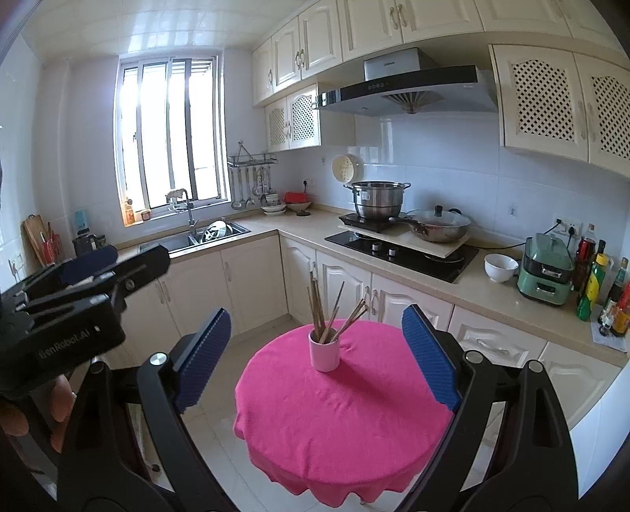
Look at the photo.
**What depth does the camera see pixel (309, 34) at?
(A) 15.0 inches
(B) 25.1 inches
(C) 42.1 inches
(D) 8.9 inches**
C

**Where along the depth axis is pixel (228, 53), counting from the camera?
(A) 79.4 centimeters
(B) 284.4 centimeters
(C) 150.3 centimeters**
C

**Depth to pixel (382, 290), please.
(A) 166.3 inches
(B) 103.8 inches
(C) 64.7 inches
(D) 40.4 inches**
D

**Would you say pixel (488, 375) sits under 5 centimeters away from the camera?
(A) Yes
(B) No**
B

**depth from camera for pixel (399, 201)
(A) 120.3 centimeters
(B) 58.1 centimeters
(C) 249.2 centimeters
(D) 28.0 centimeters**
A

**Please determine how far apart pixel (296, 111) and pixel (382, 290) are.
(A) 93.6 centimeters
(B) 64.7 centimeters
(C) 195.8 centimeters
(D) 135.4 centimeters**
D

